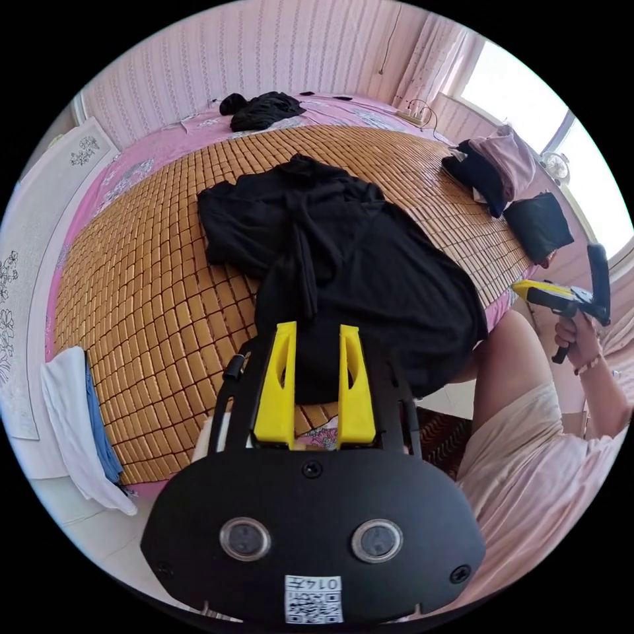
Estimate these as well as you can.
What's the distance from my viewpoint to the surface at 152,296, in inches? About 9.2 inches from the camera.
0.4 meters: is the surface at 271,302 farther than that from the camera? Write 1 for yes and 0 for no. 0
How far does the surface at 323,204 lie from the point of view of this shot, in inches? It's 11.2 inches away.
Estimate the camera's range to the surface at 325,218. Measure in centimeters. Roughly 28.0 centimeters.
